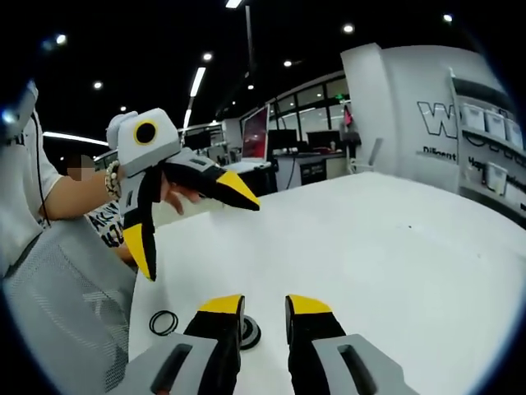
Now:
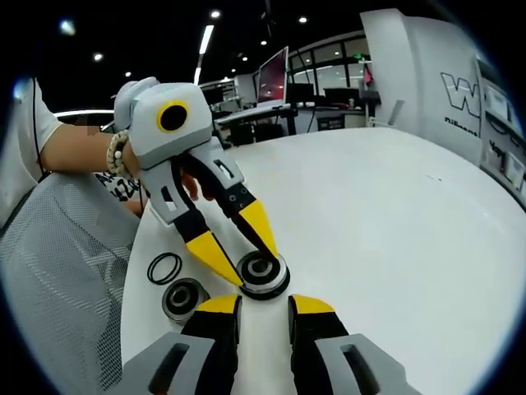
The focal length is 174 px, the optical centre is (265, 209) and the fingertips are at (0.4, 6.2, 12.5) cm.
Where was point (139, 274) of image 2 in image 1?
[142, 325]
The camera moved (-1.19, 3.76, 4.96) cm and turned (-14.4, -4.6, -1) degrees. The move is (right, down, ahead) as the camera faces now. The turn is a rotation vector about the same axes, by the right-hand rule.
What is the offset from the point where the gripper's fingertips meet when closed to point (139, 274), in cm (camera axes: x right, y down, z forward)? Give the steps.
Match in image 1: (142, 325)
Lens distortion: too large to triangulate
Depth: about 15.7 cm
Right of the camera: about -15.0 cm
Down from the camera: about 7.7 cm
From the fingertips = (right, down, depth) - fingertips = (-15.0, 7.7, 15.7) - (0.4, 6.2, 12.5) = (-15.4, 1.5, 3.2) cm
Between the fingers? no
